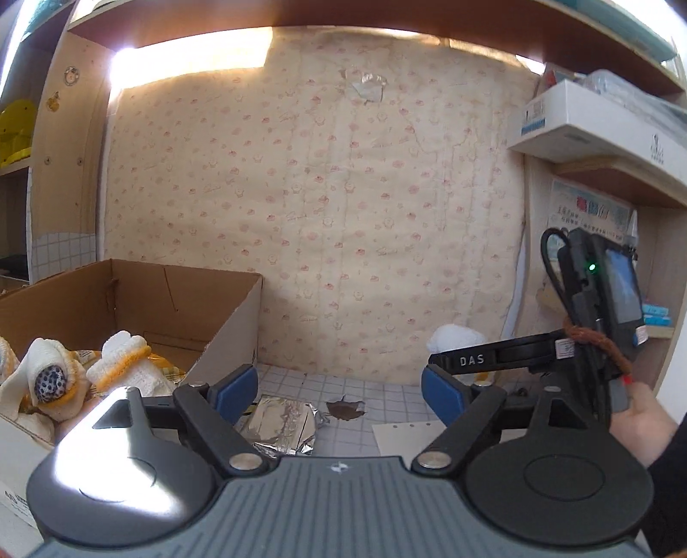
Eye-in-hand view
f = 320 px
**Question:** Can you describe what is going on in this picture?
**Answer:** A dark gripper with two jaws reaches over a tiled surface that has an open cardboard box and a piece of crumpled silver material on it. Behind it is a wall with patterned paper, with wooden shelves on both sides. At the right, a person's hand is holding a black device with a screen.

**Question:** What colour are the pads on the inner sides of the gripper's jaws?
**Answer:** Blue

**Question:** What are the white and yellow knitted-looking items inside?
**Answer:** A cardboard box

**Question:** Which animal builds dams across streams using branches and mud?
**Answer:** The beaver

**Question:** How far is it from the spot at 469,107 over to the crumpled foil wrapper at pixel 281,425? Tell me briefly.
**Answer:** Looks like 38.0 cm.

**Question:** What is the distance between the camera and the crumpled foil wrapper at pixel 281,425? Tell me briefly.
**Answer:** It's 25.1 cm away.

